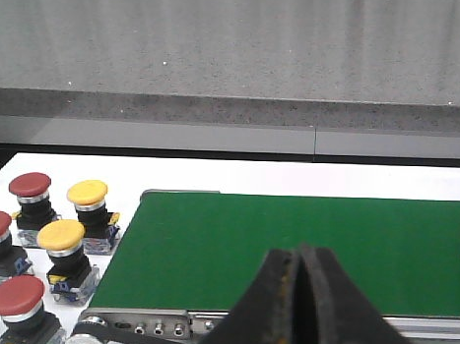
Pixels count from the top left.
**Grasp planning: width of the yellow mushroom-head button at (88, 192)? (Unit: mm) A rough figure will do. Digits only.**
36

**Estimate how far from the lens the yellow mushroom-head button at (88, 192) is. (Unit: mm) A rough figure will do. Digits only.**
477

